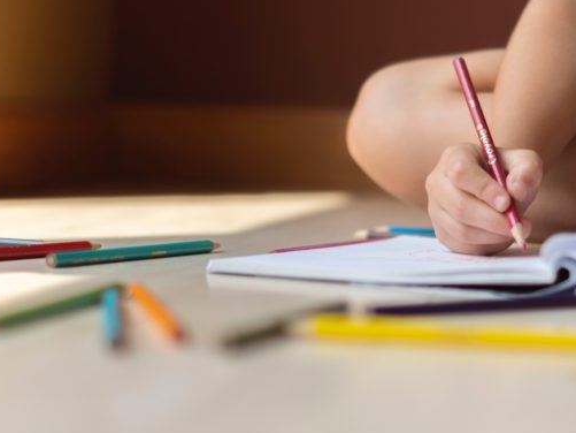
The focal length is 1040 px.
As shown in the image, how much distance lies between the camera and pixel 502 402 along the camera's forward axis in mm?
430

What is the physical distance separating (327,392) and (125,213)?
2.81 feet

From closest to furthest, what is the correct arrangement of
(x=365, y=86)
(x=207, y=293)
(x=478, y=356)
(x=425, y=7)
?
(x=478, y=356), (x=207, y=293), (x=365, y=86), (x=425, y=7)

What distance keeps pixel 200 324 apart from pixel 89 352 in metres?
0.08

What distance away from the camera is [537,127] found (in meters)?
0.91

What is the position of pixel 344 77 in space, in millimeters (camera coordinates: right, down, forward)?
(109, -268, 2013)

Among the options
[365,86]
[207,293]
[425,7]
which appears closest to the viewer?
[207,293]

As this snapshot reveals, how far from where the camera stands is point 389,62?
1.98 m

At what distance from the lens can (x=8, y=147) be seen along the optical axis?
5.33 ft

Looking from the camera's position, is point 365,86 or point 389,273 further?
point 365,86

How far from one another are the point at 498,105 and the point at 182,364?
527 millimetres

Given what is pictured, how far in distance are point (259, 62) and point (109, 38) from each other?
0.32 metres

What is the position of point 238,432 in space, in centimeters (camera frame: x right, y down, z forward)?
(-2, 8, 39)

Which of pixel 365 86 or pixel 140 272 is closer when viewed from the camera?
pixel 140 272

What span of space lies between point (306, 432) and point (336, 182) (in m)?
1.55

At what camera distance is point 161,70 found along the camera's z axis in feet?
6.91

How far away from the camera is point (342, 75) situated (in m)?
2.01

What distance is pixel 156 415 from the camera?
41 centimetres

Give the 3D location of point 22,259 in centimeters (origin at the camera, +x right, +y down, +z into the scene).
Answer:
(-19, 3, 77)

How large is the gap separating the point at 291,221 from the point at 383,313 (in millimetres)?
732

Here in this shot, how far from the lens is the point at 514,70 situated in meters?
0.92

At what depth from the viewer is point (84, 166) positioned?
1.92 m

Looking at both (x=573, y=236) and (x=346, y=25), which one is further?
(x=346, y=25)
